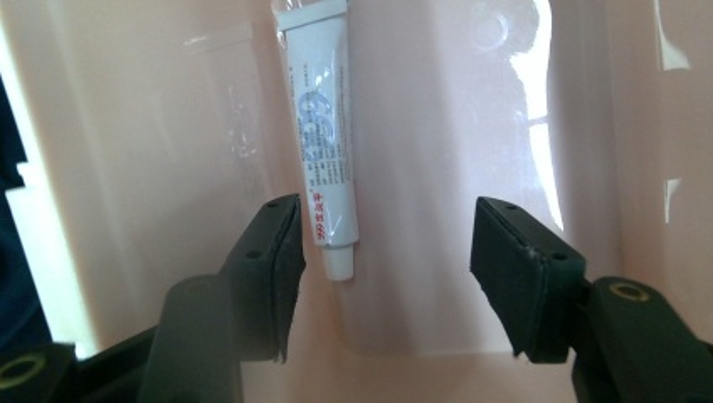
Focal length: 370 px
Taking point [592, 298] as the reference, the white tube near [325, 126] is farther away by ninety-nine millimetres.
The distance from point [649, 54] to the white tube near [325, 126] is one hundred thirty-five millimetres.
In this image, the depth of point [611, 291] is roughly sixty-seven millimetres.
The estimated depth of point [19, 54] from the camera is sixty-four millimetres.
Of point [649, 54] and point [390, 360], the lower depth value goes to point [649, 54].
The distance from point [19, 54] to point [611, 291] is one hundred fifteen millimetres.
